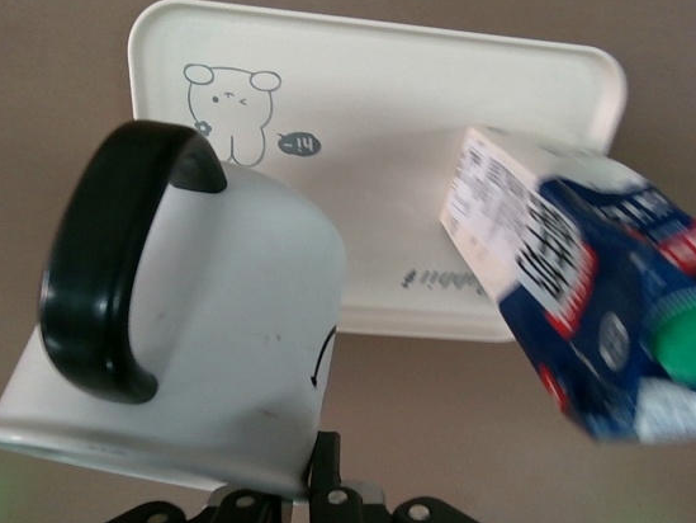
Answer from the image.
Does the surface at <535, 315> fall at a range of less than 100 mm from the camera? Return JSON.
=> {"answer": false}
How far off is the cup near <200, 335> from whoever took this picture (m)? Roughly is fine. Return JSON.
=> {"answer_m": 0.12}
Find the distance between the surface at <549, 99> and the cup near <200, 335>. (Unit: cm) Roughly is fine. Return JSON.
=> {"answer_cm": 30}
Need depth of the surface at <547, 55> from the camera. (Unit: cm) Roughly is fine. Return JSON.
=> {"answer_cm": 32}
